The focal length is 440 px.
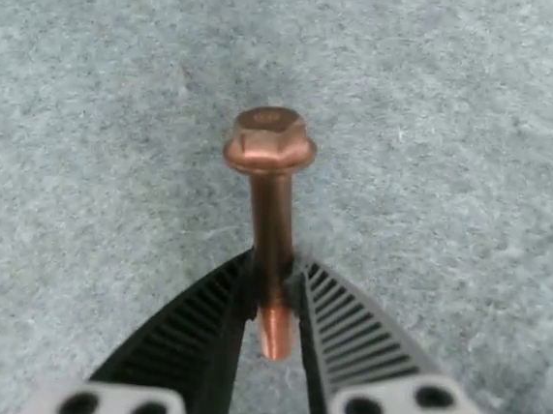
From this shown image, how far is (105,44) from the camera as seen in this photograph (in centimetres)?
28.0

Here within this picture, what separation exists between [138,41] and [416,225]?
20.6 cm

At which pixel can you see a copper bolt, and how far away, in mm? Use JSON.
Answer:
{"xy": [271, 209], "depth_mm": 113}

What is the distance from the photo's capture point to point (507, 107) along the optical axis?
253 millimetres

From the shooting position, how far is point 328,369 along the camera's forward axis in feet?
0.288

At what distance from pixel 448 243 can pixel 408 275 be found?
28 millimetres

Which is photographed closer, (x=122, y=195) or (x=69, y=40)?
(x=122, y=195)

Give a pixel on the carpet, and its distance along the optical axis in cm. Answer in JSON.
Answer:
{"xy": [470, 113], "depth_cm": 25.3}

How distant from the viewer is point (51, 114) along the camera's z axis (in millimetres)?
266

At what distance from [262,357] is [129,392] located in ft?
0.491

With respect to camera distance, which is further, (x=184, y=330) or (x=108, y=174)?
(x=108, y=174)

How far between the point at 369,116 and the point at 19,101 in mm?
215

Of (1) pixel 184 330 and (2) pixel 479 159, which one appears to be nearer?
(1) pixel 184 330

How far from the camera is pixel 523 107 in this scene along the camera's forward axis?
0.252 meters

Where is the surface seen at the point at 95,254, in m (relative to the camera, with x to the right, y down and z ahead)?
(-0.097, 0.026, 0.235)

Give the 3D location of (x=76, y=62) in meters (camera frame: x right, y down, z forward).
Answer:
(-0.127, -0.092, 0.277)

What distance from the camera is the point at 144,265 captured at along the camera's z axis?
9.10 inches

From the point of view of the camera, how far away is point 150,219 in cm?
23.9

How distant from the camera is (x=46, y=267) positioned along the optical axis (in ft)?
0.771
